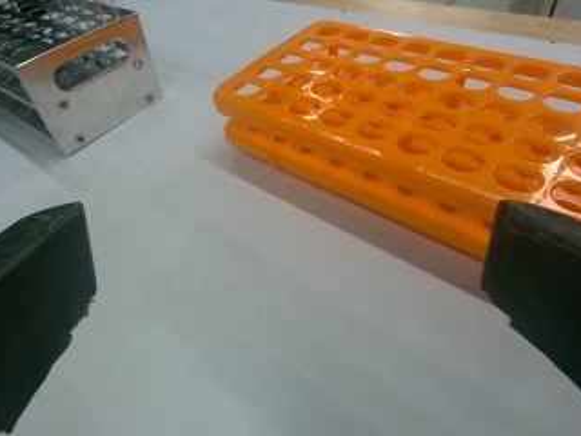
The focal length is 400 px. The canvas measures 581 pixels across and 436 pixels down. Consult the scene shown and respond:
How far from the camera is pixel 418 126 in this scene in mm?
204

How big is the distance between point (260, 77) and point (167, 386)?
0.192 m

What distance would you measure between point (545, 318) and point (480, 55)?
0.721 feet

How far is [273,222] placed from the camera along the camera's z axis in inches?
9.19

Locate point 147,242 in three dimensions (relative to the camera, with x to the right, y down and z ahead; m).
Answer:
(-0.085, 0.015, 0.229)

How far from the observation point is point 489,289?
0.280ft

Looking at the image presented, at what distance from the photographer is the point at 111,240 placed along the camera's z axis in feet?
0.760

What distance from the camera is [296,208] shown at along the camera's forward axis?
0.240 m

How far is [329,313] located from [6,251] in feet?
0.491

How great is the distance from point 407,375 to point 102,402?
132 mm

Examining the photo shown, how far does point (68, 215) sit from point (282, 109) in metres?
0.168

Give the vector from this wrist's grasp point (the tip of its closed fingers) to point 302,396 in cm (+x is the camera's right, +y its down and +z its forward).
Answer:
(0.5, 6.8, 5.1)

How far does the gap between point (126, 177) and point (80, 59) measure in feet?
0.320

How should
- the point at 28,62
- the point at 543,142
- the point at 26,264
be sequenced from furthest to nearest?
the point at 28,62, the point at 543,142, the point at 26,264

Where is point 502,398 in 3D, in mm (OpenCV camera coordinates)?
(82, 71, 160)

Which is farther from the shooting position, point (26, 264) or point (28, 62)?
point (28, 62)

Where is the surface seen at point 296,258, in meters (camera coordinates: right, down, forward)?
(0.003, 0.022, 0.214)

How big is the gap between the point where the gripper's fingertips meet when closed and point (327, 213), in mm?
125

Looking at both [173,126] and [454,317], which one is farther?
[173,126]

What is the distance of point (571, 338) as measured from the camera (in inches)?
2.77

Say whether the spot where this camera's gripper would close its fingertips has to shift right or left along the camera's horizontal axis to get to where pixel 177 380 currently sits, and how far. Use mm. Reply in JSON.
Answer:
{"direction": "left", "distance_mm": 50}

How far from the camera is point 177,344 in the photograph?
183 mm

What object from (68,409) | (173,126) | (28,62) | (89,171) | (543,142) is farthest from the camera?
(173,126)

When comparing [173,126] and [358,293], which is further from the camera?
[173,126]

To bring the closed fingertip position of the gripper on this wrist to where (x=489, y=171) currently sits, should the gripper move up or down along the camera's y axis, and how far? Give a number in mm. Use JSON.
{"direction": "up", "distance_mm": 27}

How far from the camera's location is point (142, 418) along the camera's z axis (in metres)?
0.160

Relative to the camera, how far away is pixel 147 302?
0.200m
